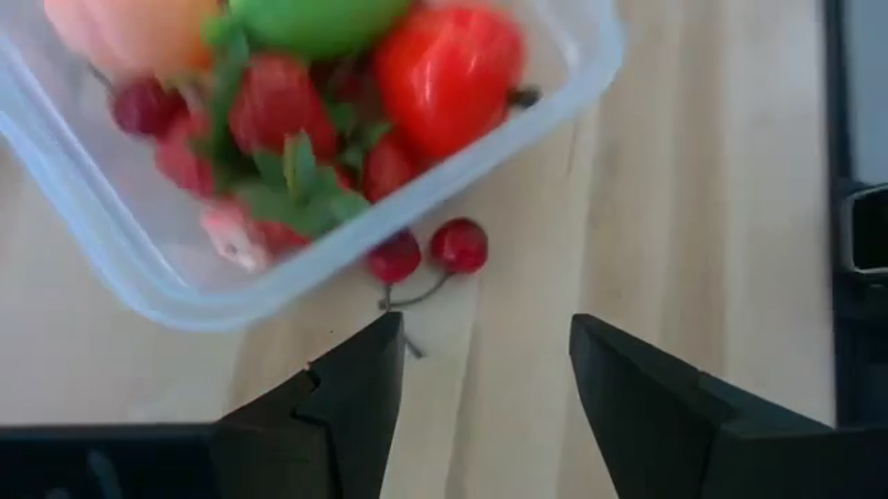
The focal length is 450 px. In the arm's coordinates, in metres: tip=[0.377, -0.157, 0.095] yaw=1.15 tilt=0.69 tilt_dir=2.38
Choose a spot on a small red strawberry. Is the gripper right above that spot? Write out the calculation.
Small red strawberry: at (393, 171)
Where the gripper would land: (417, 357)
Error right in the picture ≈ -0.018 m
Error up in the picture ≈ 0.065 m
Picture right, in the arm's axes = (cos(yaw), sin(yaw)) = (cos(1.15), sin(1.15)) = (0.408, 0.913)
Picture up, in the arm's axes = (-sin(yaw), cos(yaw)) = (-0.913, 0.408)
Move = error right × picture right + error up × picture up = -0.018 × (0.408, 0.913) + 0.065 × (-0.913, 0.408) = (-0.067, 0.010) m
Target = tip + move = (0.377, -0.157) + (-0.067, 0.010) = (0.310, -0.147) m
Distance to move = √((-0.067)² + 0.010²) = 0.068 m
Lined up (within 0.02 m)? 0.068 ≥ 0.02, so no
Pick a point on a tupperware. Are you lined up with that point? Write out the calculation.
Tupperware: at (131, 237)
Where the gripper would land: (417, 357)
Error right in the picture ≈ -0.089 m
Error up in the picture ≈ 0.025 m
Picture right, in the arm's axes = (cos(yaw), sin(yaw)) = (cos(1.15), sin(1.15)) = (0.408, 0.913)
Picture up, in the arm's axes = (-sin(yaw), cos(yaw)) = (-0.913, 0.408)
Move = error right × picture right + error up × picture up = -0.089 × (0.408, 0.913) + 0.025 × (-0.913, 0.408) = (-0.059, -0.071) m
Target = tip + move = (0.377, -0.157) + (-0.059, -0.071) = (0.318, -0.228) m
Distance to move = √((-0.059)² + (-0.071)²) = 0.092 m
Lined up (within 0.02 m)? 0.092 ≥ 0.02, so no
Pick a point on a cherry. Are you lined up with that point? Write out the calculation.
Cherry: at (149, 104)
Where the gripper would land: (417, 357)
Error right in the picture ≈ -0.106 m
Error up in the picture ≈ 0.086 m
Picture right, in the arm's axes = (cos(yaw), sin(yaw)) = (cos(1.15), sin(1.15)) = (0.408, 0.913)
Picture up, in the arm's axes = (-sin(yaw), cos(yaw)) = (-0.913, 0.408)
Move = error right × picture right + error up × picture up = -0.106 × (0.408, 0.913) + 0.086 × (-0.913, 0.408) = (-0.122, -0.062) m
Target = tip + move = (0.377, -0.157) + (-0.122, -0.062) = (0.255, -0.219) m
Distance to move = √((-0.122)² + (-0.062)²) = 0.137 m
Lined up (within 0.02 m)? 0.137 ≥ 0.02, so no
